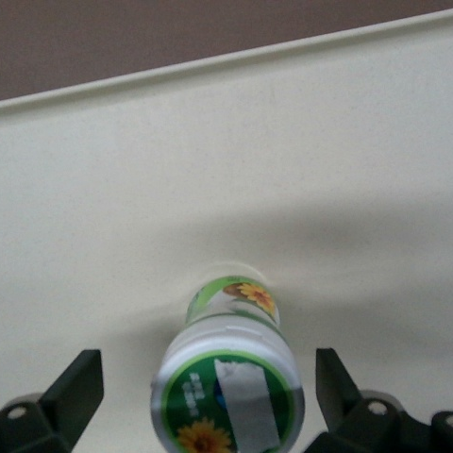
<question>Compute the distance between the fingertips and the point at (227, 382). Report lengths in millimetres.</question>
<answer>35 mm</answer>
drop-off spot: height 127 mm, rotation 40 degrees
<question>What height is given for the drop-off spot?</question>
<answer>The height given for the drop-off spot is 127 mm.</answer>
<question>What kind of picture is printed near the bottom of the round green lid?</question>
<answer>A yellow-orange flower</answer>
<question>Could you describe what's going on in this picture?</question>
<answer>A white plastic container with a green label and lid design stands on a plain, pale surface, seen from above at an angle. Two black gripper fingers sit on either side of it near the bottom of the view. A brownish area lies beyond the raised edge of the pale surface at the top.</answer>
